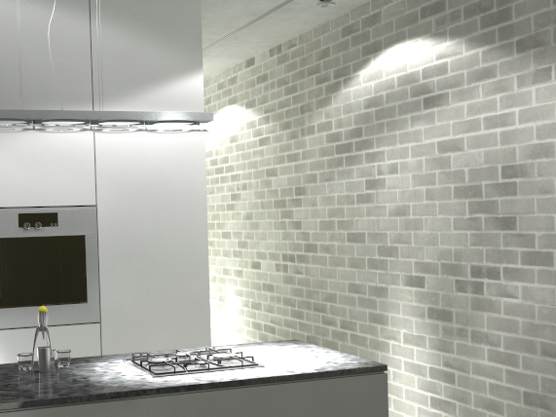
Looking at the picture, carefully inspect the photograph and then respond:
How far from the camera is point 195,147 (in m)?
5.35

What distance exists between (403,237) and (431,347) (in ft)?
2.29

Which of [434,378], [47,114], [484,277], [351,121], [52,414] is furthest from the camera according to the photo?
[351,121]

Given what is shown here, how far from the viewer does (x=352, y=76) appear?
5.91 m

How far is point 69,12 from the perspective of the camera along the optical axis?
5.04 m

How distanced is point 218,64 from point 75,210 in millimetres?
3127

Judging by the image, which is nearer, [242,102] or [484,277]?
[484,277]

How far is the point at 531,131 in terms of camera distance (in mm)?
4349

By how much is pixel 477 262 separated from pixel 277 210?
259 centimetres

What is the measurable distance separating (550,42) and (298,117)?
2.71 metres

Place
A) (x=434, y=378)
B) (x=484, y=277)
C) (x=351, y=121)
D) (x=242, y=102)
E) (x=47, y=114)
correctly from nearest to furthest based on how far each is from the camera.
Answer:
(x=47, y=114) < (x=484, y=277) < (x=434, y=378) < (x=351, y=121) < (x=242, y=102)

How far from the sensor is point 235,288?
7.95 m

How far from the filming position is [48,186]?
4.97 metres

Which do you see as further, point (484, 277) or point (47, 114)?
point (484, 277)

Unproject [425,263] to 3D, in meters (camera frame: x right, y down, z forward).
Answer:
(0.86, 0.33, 5.18)

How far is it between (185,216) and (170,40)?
3.55 feet

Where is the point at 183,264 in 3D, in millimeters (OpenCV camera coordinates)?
(-584, 346, 5301)

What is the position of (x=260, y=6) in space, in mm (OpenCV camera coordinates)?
(-119, -1321, 5719)

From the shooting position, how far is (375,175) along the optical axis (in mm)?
5677

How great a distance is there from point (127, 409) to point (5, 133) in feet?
7.46

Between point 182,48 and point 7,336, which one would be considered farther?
point 182,48

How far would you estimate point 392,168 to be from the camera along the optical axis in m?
5.48

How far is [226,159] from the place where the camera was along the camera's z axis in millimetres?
8081
